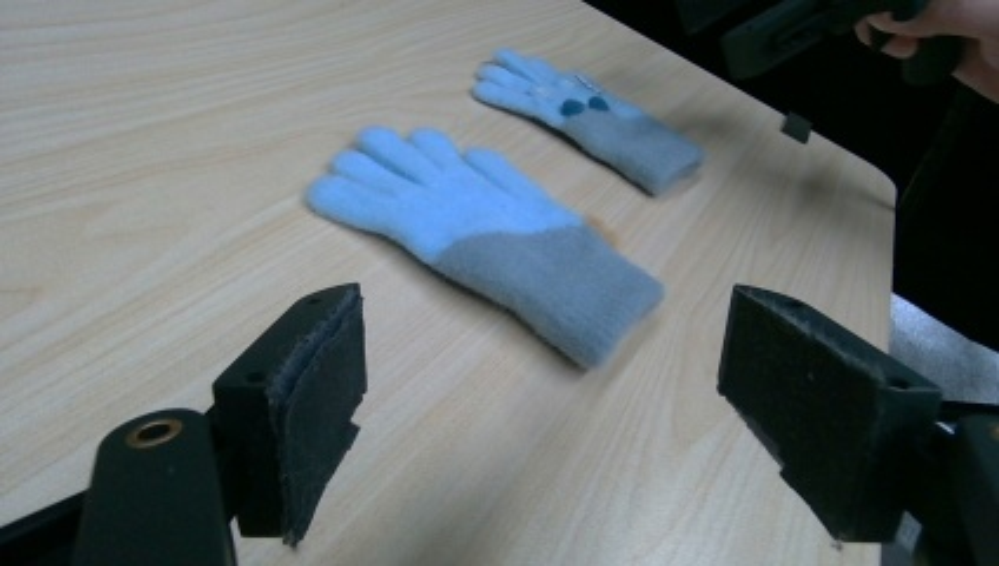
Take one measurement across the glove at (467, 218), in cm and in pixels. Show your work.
Actual size ≈ 13.1 cm
Edges: (349, 149), (638, 317)
Apparent size = √((638 − 349)² + (317 − 149)²) = 334 px
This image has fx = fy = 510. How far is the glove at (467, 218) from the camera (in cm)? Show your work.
Depth = focal length × actual size / apparent size = 510 × 13.1 / 334 = 20.0 cm
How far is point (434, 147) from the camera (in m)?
0.224
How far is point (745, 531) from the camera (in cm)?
15.2
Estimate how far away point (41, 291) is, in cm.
13.7
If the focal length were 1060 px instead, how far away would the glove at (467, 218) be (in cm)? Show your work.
Depth = focal length × actual size / apparent size = 1060 × 13.1 / 334 = 41.6 cm
